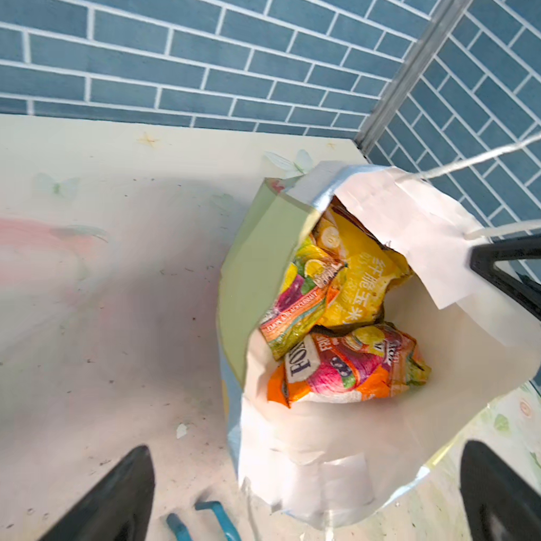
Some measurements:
From the wrist camera view, is the fruit candy packet at x=363, y=365 on the gripper's left side?
No.

How far should I advance the hand so its fingertips are level with the fruit candy packet at x=363, y=365 in inches? Answer in a sentence.
The fruit candy packet at x=363, y=365 lies ahead of the gripper tips, along the gripper axis, by 6.3 inches.

